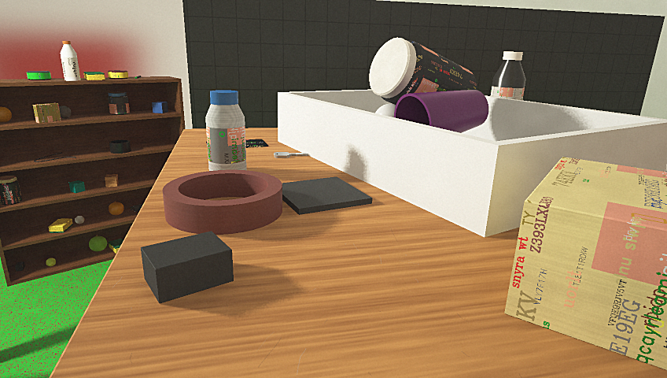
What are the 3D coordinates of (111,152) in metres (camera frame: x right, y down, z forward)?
(-1.055, -0.174, 2.020)

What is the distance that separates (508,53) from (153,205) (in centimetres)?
61.0

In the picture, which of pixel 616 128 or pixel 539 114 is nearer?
pixel 616 128

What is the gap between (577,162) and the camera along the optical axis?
0.299 meters

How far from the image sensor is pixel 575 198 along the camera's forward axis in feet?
0.735

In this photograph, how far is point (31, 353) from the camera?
145.9cm

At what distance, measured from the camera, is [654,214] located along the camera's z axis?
205mm

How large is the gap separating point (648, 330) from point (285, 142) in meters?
0.510

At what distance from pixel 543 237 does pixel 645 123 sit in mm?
327

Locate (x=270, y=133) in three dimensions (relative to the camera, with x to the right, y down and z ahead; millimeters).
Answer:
(-106, -94, 723)

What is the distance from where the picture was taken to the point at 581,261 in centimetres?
21.1

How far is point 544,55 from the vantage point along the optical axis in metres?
1.156

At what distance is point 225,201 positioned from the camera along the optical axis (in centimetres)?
33.3

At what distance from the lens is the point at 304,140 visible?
0.588m

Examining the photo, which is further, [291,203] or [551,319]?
[291,203]

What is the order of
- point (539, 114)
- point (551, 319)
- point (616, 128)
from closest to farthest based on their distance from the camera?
point (551, 319)
point (616, 128)
point (539, 114)

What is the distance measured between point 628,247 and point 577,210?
27 millimetres

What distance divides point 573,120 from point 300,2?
2.180ft

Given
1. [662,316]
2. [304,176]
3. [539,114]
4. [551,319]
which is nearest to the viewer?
[662,316]

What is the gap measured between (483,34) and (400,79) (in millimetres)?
704

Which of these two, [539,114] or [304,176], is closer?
[304,176]

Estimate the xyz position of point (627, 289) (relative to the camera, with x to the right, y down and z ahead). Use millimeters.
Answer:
(140, 48, 202)

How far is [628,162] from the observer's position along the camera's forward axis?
43.4cm
